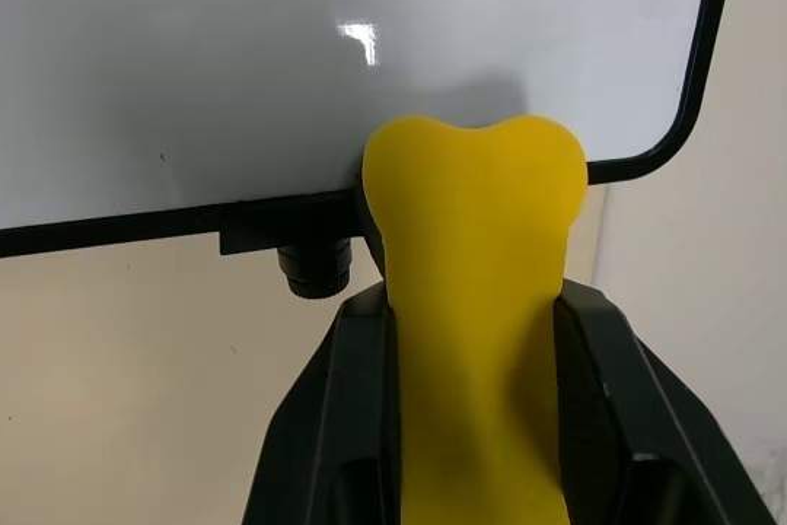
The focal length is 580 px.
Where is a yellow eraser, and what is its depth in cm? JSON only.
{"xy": [475, 379], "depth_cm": 8.4}
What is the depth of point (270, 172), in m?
0.093
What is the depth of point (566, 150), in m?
0.088
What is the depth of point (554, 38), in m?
0.097
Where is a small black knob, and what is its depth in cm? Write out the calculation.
Position in the image: (315, 270)
Opposite edges: (283, 273), (350, 263)
Apparent size = √((350 − 283)² + (273 − 263)²) = 68 px
Actual size ≈ 1.2 cm
Distance = focal length × actual size ÷ apparent size = 580 × 1.2 ÷ 68 = 10.2 cm
